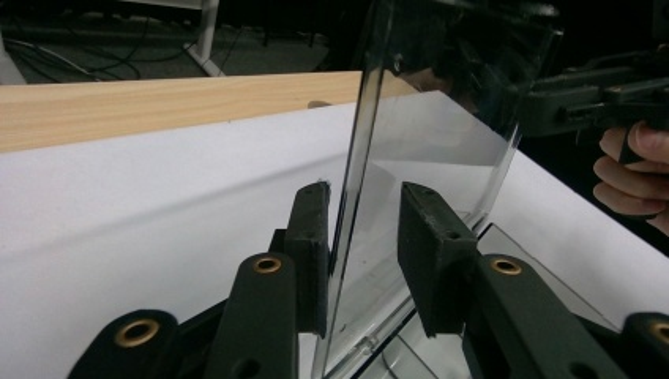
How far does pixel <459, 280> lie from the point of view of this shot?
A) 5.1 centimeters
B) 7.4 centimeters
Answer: B
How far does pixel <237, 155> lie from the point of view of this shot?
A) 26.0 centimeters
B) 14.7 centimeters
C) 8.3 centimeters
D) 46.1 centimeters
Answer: A
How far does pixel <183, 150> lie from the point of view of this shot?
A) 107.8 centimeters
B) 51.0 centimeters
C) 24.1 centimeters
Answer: C
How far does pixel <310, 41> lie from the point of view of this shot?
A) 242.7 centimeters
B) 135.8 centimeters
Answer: A
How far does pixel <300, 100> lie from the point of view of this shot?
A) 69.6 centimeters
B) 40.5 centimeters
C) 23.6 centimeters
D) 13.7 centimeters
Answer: B
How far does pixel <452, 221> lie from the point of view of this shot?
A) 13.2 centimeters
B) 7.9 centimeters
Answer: B
